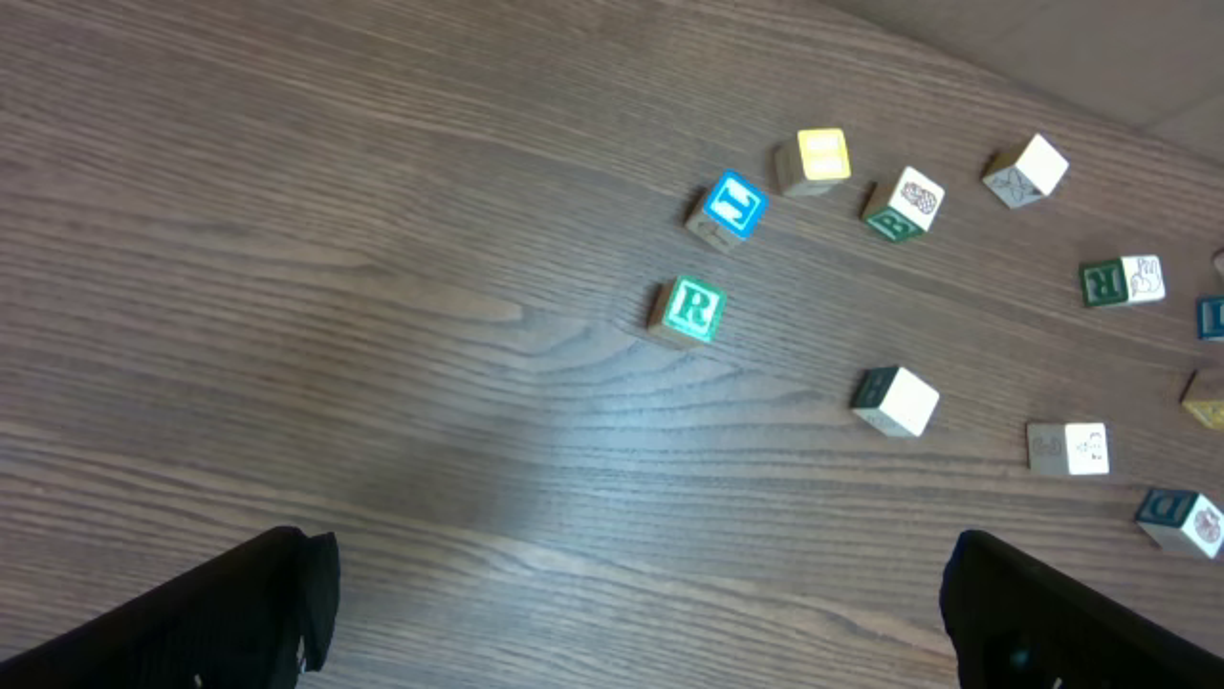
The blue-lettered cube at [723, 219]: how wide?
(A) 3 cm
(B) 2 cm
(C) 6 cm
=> A
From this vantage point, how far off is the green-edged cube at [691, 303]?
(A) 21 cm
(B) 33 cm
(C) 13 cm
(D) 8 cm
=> B
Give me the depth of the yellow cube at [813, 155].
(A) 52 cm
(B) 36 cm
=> B
